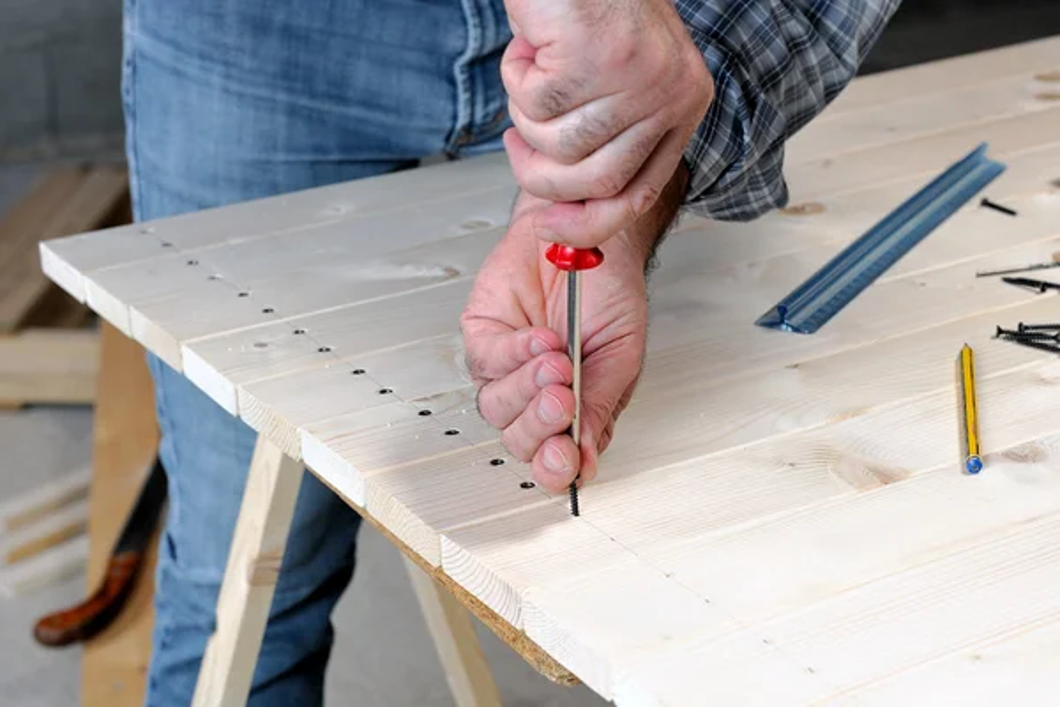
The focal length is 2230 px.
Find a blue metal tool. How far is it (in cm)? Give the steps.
Position in the image: (880, 246)
Edge pixels: (765, 327), (991, 159)
Apparent span = √((991 - 765)² + (327 - 159)²) = 282 px
True span ≈ 23.2 cm
Distance from the camera = focal length · true span / apparent span = 2230 · 23.2 / 282 = 183.5 cm
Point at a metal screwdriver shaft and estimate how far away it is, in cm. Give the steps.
Position in the image: (573, 329)
Edge pixels: (573, 248), (576, 513)
Apparent span = √((576 - 573)² + (513 - 248)²) = 265 px
True span ≈ 16.6 cm
Distance from the camera = focal length · true span / apparent span = 2230 · 16.6 / 265 = 139.7 cm
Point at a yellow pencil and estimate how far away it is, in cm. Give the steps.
Position in the image: (969, 410)
Edge pixels: (965, 345), (972, 472)
Apparent span = √((972 - 965)² + (472 - 345)²) = 127 px
True span ≈ 8.6 cm
Distance from the camera = focal length · true span / apparent span = 2230 · 8.6 / 127 = 151.0 cm
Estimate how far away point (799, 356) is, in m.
1.63
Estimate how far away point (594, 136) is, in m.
1.33
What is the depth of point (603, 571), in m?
1.34
